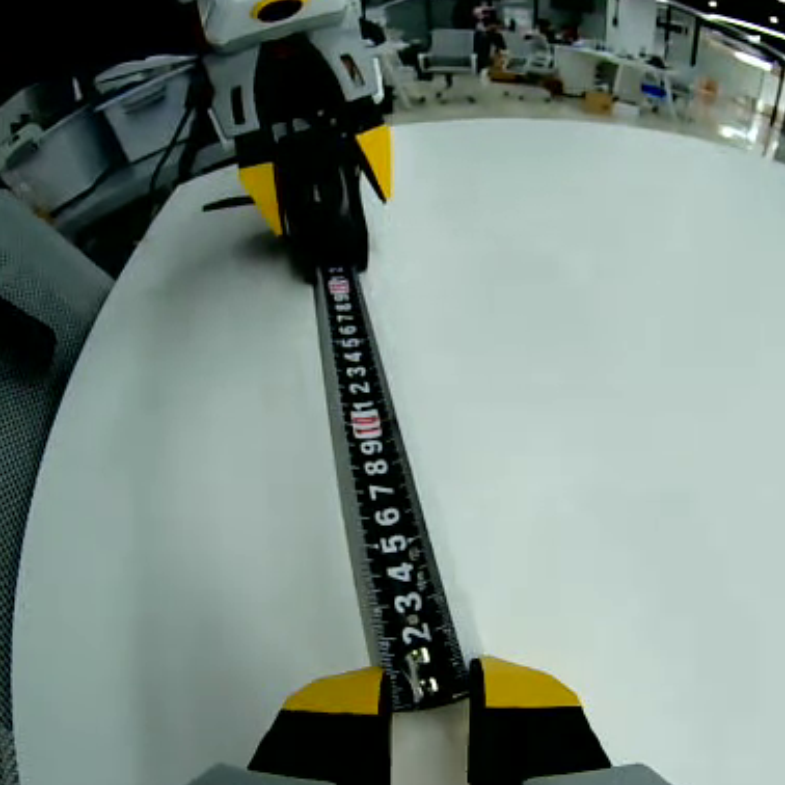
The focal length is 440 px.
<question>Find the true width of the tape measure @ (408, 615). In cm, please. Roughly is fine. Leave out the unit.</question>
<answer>3</answer>
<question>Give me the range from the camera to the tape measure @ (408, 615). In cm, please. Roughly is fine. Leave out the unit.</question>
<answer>12</answer>
